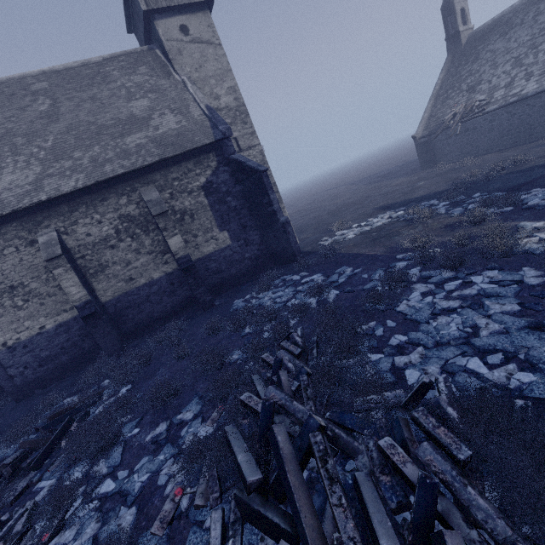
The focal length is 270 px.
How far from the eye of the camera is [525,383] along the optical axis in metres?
3.78

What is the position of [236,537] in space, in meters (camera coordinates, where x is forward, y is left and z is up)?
(3.39, 0.45, -3.30)

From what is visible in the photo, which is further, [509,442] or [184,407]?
[184,407]

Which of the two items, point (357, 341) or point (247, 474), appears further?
point (357, 341)

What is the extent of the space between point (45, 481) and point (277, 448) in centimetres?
588

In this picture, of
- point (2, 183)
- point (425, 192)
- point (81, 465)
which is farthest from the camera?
point (425, 192)

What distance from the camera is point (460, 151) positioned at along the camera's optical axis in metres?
22.2

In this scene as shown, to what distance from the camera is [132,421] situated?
673 cm

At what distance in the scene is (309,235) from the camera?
19.0 m

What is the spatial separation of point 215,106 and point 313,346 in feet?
48.3

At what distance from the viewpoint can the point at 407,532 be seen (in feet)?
9.24

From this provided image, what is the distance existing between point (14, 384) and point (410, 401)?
1495cm

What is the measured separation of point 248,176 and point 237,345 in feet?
27.6

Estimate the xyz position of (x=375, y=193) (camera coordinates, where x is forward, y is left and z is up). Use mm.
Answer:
(24047, -9130, 6951)

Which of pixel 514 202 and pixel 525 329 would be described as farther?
pixel 514 202

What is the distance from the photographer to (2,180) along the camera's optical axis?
36.2 feet

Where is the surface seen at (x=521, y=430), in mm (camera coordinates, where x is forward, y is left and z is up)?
(3010, -2751, -1745)

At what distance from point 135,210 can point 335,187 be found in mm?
39675

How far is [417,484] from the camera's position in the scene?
273cm

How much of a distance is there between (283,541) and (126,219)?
1244 cm

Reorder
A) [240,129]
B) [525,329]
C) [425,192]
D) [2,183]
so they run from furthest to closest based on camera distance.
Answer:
[425,192], [240,129], [2,183], [525,329]

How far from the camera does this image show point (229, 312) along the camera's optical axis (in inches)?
443

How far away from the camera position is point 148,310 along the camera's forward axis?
12.9 metres
